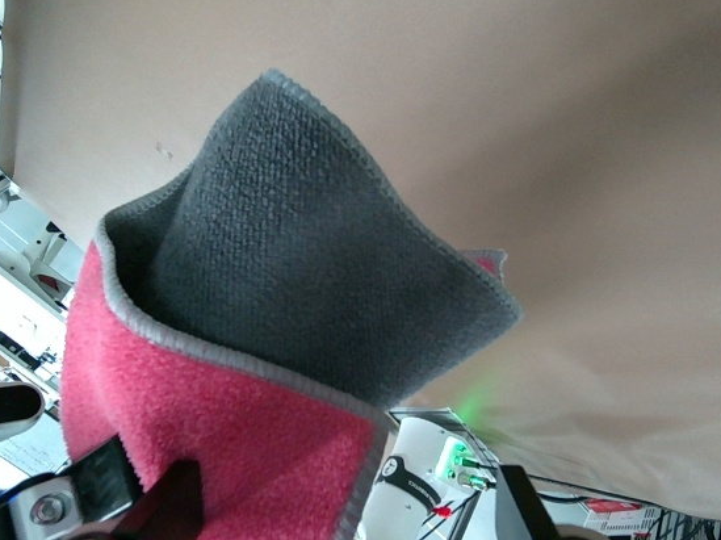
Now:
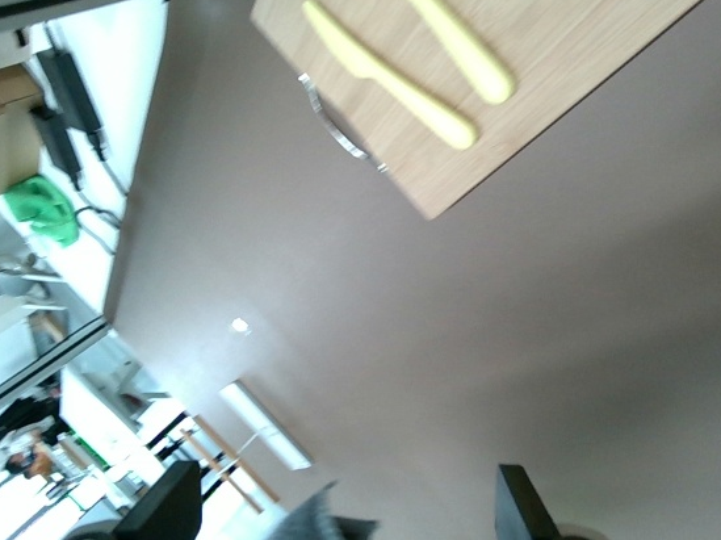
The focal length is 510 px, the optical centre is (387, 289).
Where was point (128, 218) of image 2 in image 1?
[11, 21]
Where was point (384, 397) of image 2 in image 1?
hidden
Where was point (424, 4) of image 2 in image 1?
out of view
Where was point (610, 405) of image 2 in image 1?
[546, 179]
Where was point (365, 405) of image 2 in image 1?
hidden
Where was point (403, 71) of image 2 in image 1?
out of view
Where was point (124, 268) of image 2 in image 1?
[17, 97]
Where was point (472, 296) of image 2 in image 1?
[413, 66]
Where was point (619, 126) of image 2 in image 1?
out of view
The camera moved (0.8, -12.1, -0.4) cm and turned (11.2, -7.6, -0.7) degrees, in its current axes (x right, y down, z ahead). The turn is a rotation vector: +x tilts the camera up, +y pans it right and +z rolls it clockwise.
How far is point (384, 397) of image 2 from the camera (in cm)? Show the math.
Match in image 1: hidden, so can't triangulate
Estimated depth: about 73.1 cm
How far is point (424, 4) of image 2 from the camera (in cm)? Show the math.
Match in image 1: out of view, so can't triangulate
Estimated depth: about 34.0 cm
